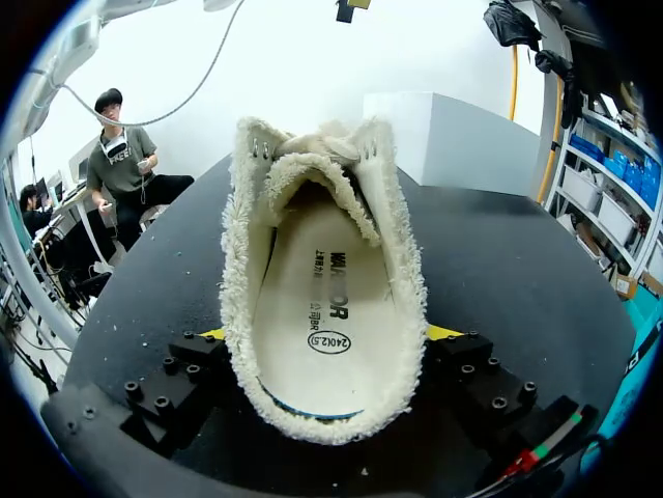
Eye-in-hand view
<question>How far does point (419,71) lie from the point of view of this shot?</question>
<answer>98.9 cm</answer>
<question>how far past point (385,379) is the shoe seen at (326,281), depth-wise</question>
<answer>4.7 cm</answer>
<question>whats closer to the camera point (403,292) or point (207,167)</question>
<answer>point (403,292)</answer>
<question>Please tell me the depth of point (443,208) as seen from the camera.</question>
<answer>24.4 cm</answer>
<question>What's the straight distance from the shoe seen at (326,281) over to point (403,292)?</question>
<answer>4.5 cm</answer>
<question>At what distance from the camera does point (430,280) appear?</question>
<answer>15.0 cm</answer>
<question>Compute the depth of point (146,277) in camera coordinates.</question>
<answer>14.2 cm</answer>
